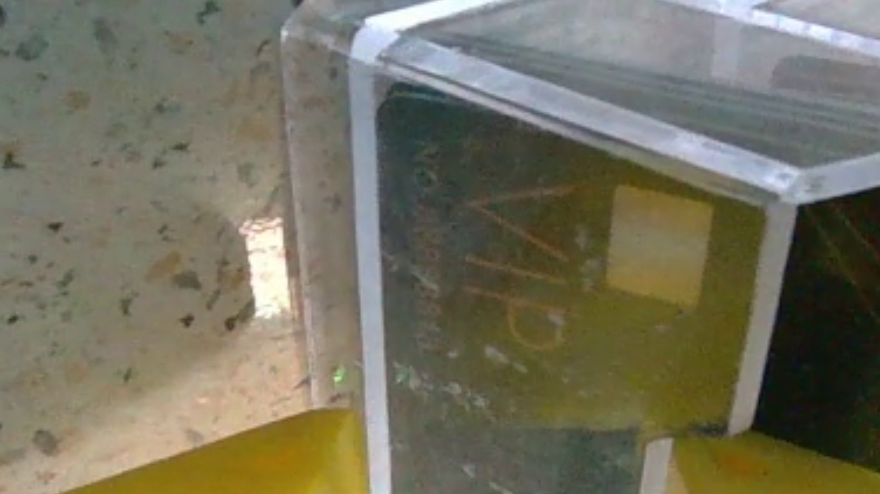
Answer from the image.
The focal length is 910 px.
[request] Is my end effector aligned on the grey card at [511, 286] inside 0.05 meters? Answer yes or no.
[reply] Yes.
